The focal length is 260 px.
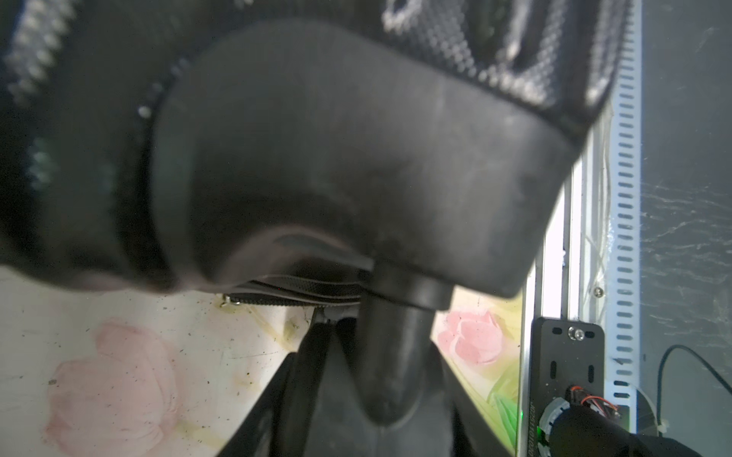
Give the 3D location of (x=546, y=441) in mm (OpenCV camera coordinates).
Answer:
(173, 192, 241)

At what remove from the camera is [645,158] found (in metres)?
0.292

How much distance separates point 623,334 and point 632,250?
85mm

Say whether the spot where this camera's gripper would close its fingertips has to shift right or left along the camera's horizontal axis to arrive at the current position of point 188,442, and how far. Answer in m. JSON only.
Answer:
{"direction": "left", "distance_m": 0.149}

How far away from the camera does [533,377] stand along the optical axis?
0.839ft

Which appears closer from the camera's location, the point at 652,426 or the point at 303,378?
the point at 303,378

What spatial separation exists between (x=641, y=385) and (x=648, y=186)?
0.652 ft

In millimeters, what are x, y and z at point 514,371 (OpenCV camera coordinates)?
(154, 140, 259)

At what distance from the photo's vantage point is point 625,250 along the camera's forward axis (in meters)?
0.280

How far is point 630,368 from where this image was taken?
0.247m

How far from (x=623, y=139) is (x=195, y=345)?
1.607ft

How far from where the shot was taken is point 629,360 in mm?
249

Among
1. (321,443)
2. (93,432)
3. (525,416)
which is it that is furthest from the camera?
(525,416)

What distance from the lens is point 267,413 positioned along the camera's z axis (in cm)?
6.2

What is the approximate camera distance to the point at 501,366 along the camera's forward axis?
0.258 meters

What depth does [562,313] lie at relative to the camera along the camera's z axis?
0.270m

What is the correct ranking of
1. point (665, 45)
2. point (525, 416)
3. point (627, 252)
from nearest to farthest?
point (525, 416), point (627, 252), point (665, 45)

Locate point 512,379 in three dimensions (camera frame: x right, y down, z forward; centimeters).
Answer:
(15.1, 14.7, 25.8)

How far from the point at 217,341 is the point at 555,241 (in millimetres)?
352

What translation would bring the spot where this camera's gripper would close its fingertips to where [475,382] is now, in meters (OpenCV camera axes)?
(0.111, 0.097, 0.158)

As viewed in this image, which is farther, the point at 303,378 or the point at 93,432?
the point at 93,432

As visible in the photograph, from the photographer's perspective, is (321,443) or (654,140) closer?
(321,443)

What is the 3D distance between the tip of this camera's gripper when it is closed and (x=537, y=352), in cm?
24.8

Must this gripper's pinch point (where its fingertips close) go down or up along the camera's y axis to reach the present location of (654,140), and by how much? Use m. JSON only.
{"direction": "up", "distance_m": 0.141}

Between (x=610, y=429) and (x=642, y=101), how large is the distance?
33.1cm

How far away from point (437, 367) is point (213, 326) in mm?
231

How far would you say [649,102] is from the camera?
0.984 ft
